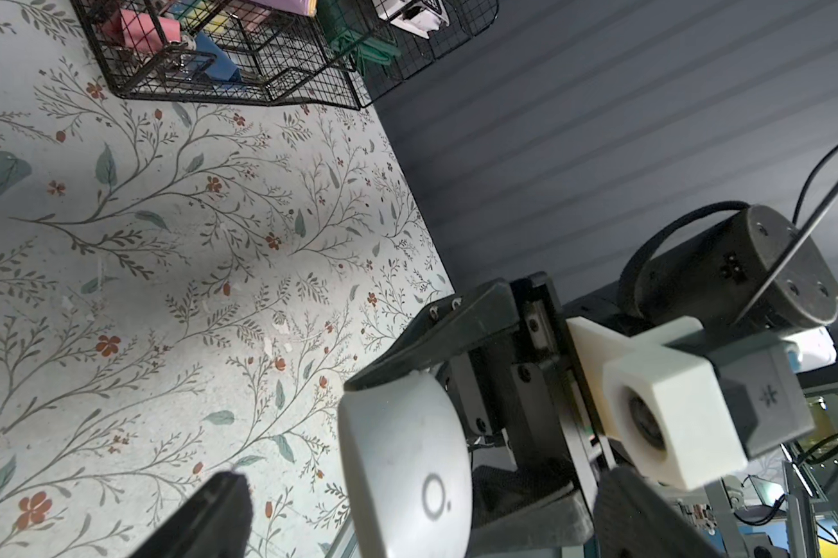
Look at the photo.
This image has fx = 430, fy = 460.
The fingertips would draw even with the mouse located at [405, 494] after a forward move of 1.3 centimeters.
